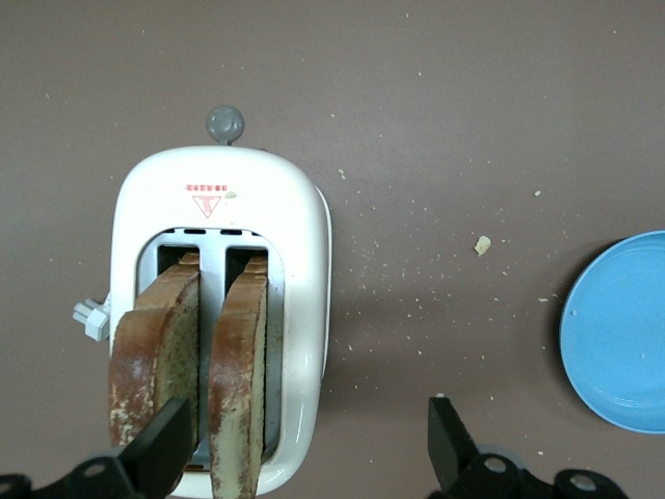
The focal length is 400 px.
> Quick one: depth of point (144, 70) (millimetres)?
388
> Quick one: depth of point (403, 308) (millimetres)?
405
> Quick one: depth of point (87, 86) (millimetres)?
389
